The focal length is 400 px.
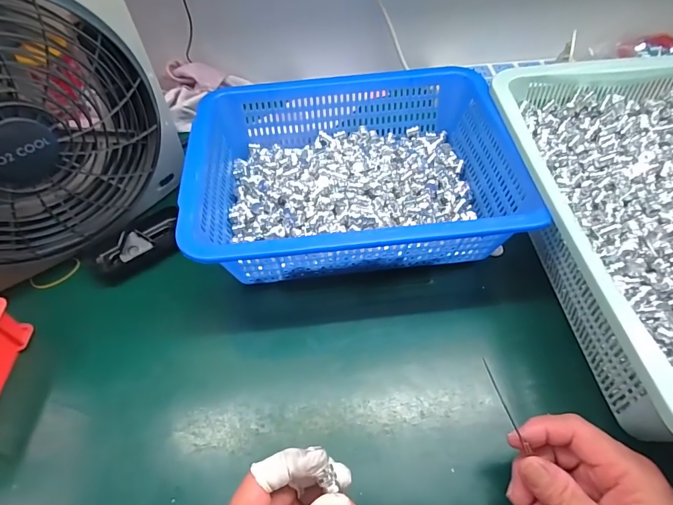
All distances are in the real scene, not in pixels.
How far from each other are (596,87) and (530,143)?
17.7 cm

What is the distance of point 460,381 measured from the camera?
37.5cm

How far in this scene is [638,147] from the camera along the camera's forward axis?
0.462 meters

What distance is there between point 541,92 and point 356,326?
1.189ft

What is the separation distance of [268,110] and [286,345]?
0.303 metres

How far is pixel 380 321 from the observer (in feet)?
1.379

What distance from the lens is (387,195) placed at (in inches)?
18.06

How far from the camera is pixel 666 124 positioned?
0.496m

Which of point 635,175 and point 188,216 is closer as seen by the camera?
point 188,216

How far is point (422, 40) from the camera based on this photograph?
0.843 m

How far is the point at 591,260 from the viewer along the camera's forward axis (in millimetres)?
310

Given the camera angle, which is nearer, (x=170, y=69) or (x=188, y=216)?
(x=188, y=216)

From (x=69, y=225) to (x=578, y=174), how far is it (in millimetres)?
568

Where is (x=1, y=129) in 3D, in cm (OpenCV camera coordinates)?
(-28.9, -10.6, 34.0)

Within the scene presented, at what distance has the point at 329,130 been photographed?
53.8cm

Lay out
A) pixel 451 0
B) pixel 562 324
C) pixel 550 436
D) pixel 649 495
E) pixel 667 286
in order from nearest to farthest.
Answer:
pixel 649 495 < pixel 550 436 < pixel 667 286 < pixel 562 324 < pixel 451 0

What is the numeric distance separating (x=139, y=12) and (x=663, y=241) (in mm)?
700

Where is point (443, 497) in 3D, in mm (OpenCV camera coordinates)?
(84, 194, 320)

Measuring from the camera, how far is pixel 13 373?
0.392 meters

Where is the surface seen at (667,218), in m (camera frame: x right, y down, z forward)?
(0.315, -0.032, 0.383)

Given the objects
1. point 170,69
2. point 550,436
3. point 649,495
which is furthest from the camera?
point 170,69

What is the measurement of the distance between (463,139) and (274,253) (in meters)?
0.316

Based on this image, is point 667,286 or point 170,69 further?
point 170,69
